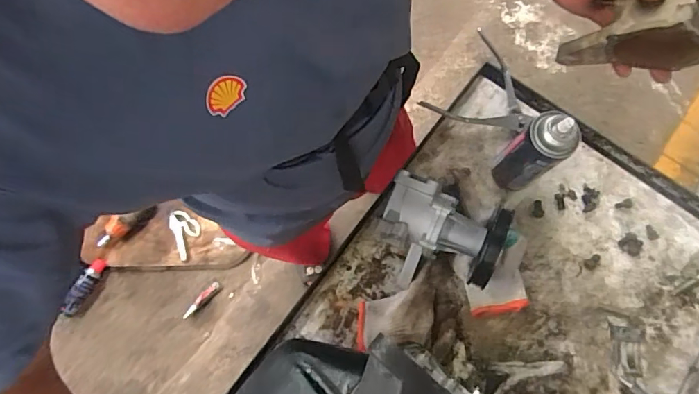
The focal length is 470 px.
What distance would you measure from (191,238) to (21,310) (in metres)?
1.260

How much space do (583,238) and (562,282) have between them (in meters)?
0.070

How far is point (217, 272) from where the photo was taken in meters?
1.491

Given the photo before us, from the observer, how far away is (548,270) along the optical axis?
639mm

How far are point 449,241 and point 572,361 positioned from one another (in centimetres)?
22.8

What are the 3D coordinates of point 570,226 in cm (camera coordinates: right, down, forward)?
(30.9, 4.1, 65.7)

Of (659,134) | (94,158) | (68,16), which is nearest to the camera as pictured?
(68,16)

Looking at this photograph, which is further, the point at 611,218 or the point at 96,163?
the point at 611,218

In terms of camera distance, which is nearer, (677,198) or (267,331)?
(677,198)

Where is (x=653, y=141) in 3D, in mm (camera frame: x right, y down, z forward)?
(1018, -185, 1576)

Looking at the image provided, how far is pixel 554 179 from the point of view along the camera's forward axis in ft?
2.233

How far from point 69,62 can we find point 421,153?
521 mm

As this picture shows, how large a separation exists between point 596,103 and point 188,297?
1490 millimetres

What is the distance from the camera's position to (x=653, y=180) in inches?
26.68

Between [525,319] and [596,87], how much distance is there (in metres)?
1.284

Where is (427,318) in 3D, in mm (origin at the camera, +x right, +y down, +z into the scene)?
(97, 150, 584)

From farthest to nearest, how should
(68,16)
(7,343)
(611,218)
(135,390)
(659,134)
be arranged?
(659,134) → (135,390) → (611,218) → (7,343) → (68,16)

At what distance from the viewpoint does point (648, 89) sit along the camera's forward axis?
5.486 feet

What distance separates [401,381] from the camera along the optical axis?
39.3cm

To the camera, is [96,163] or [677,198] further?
[677,198]

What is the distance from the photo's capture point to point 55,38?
8.13 inches

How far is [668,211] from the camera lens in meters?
0.665

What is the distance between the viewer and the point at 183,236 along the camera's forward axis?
150.8 centimetres
